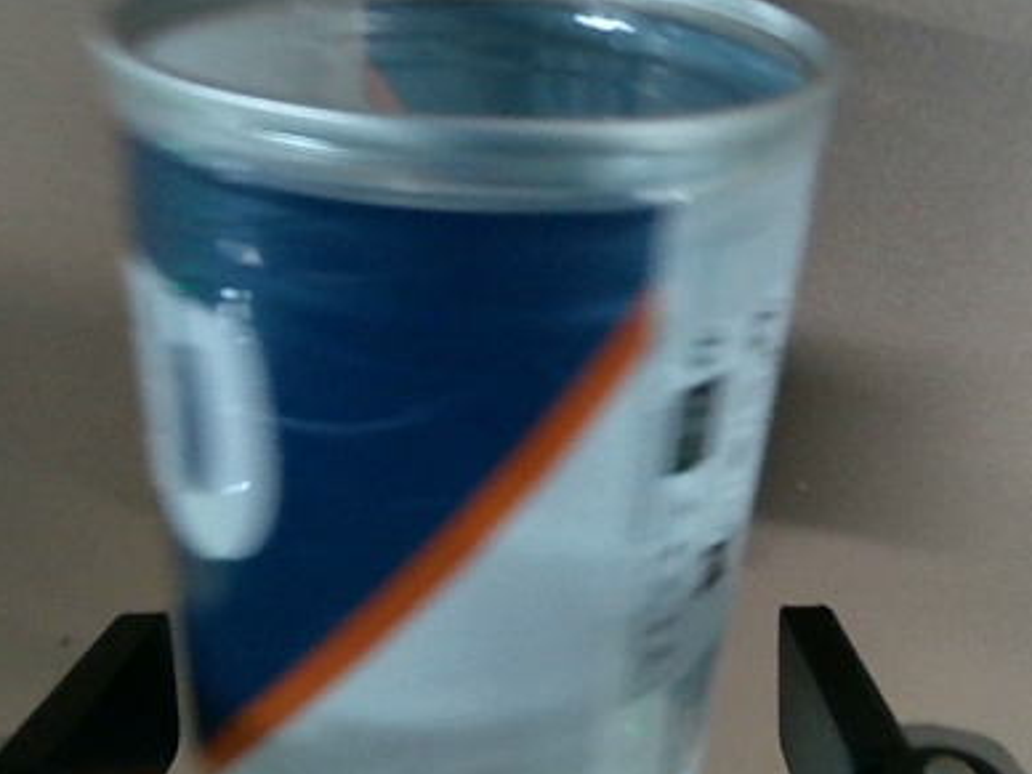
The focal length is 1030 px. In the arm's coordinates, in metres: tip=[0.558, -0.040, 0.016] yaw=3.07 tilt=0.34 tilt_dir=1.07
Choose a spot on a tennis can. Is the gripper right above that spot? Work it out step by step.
Tennis can: at (472, 206)
Spot straight below the gripper: (503, 531)
Gap right in the image ≈ 0.010 m, ignoring height (the point only appears left of the landing spot because of the viewpoint)
Gap up in the image ≈ 0.086 m
Image right, in the arm's axes = (cos(yaw), sin(yaw)) = (cos(3.07), sin(3.07)) = (-0.997, 0.072)
Image up, in the arm's axes = (-sin(yaw), cos(yaw)) = (-0.072, -0.997)
Move = gap right × image right + gap up × image up = 0.010 × (-0.997, 0.072) + 0.086 × (-0.072, -0.997) = (-0.016, -0.085) m
Goal = tip + move = (0.558, -0.040) + (-0.016, -0.085) = (0.542, -0.125) m
Length of the move = √((-0.016)² + (-0.085)²) = 0.086 m
Lined up (within 0.02 m)? 0.086 ≥ 0.02, so no
